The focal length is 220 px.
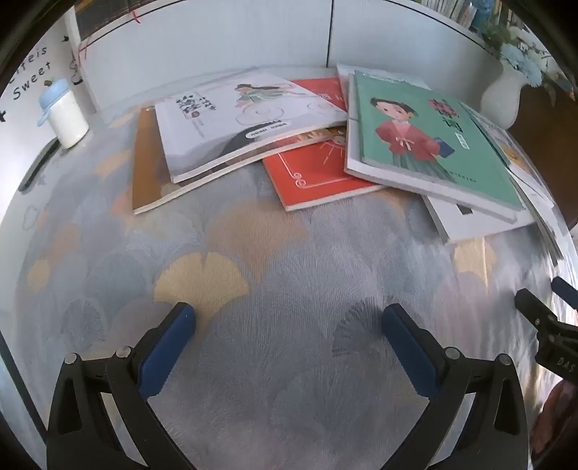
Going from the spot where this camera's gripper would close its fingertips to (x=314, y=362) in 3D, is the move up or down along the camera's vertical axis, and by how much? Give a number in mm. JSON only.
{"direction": "down", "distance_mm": 26}

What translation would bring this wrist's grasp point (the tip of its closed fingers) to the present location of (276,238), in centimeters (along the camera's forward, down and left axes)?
(0.1, -3.6, 0.6)

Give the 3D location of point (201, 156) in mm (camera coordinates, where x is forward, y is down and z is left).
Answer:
(156, -66, 67)

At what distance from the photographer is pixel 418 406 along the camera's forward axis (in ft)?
0.270

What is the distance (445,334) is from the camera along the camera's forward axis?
0.101 metres

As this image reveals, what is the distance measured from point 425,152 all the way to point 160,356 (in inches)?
8.49

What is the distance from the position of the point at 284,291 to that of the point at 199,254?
0.181ft

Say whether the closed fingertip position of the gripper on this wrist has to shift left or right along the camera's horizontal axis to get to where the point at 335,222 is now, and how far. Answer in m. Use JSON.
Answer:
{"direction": "right", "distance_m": 0.030}

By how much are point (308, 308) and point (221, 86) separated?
281 millimetres

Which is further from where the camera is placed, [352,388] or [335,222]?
[335,222]

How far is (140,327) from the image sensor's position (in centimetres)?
10.3

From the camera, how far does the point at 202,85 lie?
25.8cm

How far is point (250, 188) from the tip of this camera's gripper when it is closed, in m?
0.077

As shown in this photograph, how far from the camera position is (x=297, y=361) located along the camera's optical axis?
0.099 meters

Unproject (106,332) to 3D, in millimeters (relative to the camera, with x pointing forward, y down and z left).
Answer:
(98, 59, 116)

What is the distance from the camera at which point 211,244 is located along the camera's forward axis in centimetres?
12.9

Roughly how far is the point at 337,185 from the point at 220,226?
8.1 cm

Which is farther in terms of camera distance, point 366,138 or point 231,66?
point 231,66

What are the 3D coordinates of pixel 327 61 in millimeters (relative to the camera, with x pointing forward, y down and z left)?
(305, -327, -73)

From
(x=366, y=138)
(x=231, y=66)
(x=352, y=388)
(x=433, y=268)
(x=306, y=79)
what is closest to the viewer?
(x=352, y=388)

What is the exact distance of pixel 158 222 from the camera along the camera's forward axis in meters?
0.136

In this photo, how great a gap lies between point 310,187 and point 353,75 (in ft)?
0.734

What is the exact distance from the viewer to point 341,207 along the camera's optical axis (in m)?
0.141

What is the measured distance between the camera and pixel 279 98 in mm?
193

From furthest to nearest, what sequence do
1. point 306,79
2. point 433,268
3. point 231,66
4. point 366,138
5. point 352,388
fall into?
point 231,66 > point 306,79 > point 366,138 > point 433,268 > point 352,388

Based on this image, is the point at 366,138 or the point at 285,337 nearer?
the point at 285,337

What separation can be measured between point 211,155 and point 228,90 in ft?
0.445
